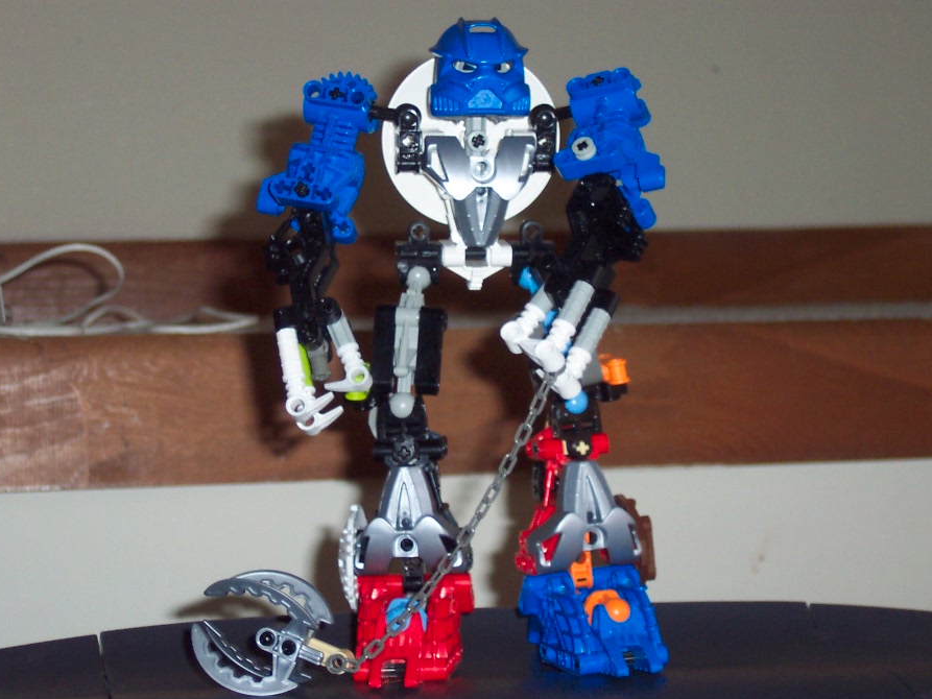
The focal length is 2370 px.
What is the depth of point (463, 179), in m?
0.786
